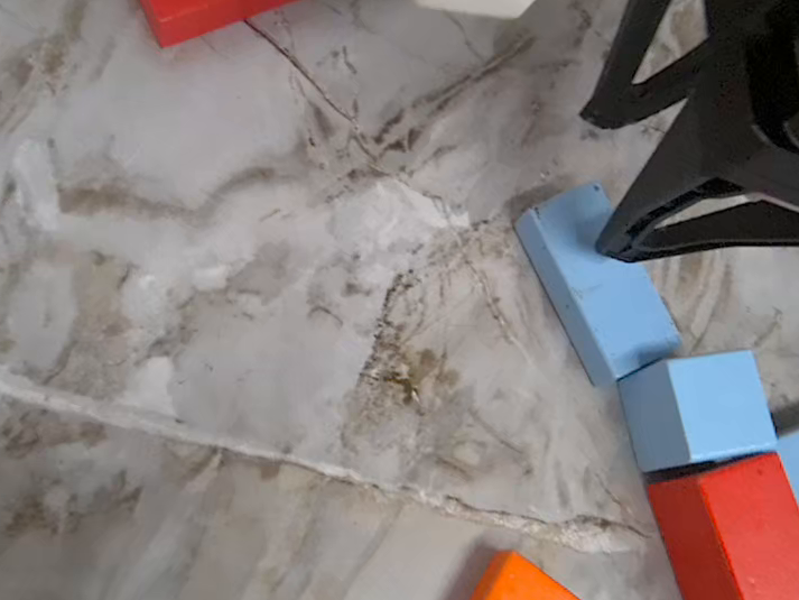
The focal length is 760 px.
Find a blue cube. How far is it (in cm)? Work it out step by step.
Pixel: (602, 293)
Endpoints: (555, 198), (639, 367)
Span in the image = sqrt((639 - 555)^2 + (367 - 198)^2) = 189 px
Real span ≈ 5.9 cm
Depth = focal length * real span / span in the image = 760 * 5.9 / 189 = 23.7 cm
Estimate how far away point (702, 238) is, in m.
0.223
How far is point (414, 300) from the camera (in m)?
0.254
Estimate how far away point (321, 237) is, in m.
0.254
